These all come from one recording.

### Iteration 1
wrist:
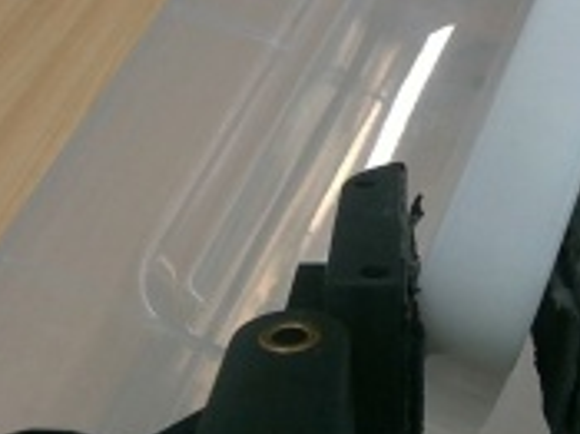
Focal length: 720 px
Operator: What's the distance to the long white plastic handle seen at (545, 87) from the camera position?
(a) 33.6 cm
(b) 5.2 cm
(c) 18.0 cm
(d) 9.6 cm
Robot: d
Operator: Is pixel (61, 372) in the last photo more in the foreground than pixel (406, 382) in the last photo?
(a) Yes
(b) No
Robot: b
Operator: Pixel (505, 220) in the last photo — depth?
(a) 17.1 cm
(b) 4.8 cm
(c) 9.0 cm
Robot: c

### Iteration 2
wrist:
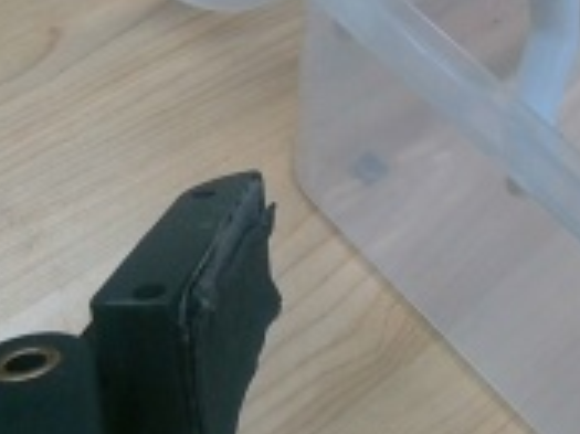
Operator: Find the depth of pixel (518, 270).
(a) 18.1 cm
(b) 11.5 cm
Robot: a
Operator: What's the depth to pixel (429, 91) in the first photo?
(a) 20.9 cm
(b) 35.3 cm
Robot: b

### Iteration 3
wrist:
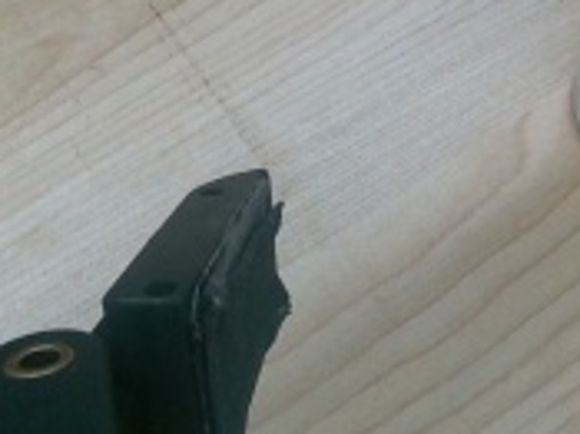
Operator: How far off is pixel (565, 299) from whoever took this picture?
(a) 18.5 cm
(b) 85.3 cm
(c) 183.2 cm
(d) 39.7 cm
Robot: a
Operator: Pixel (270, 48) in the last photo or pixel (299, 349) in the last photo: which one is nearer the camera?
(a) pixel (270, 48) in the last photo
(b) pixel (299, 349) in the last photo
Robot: b
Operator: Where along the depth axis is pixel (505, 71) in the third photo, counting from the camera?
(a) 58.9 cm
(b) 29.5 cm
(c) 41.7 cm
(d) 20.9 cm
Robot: d
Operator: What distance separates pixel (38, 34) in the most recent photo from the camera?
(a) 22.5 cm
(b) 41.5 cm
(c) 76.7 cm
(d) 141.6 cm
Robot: a
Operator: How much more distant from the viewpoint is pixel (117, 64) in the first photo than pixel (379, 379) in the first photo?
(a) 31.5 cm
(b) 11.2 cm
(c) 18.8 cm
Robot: a
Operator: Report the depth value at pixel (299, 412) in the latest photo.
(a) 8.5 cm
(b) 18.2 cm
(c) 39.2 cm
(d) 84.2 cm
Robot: b
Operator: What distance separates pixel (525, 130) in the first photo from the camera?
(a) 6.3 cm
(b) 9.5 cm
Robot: b
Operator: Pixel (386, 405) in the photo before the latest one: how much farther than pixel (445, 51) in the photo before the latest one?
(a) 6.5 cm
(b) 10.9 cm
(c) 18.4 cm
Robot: a
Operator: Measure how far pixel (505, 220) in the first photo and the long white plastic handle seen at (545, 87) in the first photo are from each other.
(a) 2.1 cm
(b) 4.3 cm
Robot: a
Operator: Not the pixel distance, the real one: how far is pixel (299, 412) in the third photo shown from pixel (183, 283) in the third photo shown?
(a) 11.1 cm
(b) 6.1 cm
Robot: a
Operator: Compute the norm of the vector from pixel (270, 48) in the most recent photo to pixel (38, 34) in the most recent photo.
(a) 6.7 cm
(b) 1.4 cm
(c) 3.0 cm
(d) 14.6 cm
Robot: a
